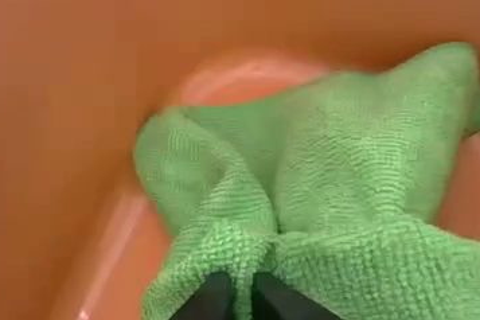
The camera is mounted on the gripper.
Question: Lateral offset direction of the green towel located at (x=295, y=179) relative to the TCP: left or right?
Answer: right

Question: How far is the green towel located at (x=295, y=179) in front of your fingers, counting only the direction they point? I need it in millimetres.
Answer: 39 mm

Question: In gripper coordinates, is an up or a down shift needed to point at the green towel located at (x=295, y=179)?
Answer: up

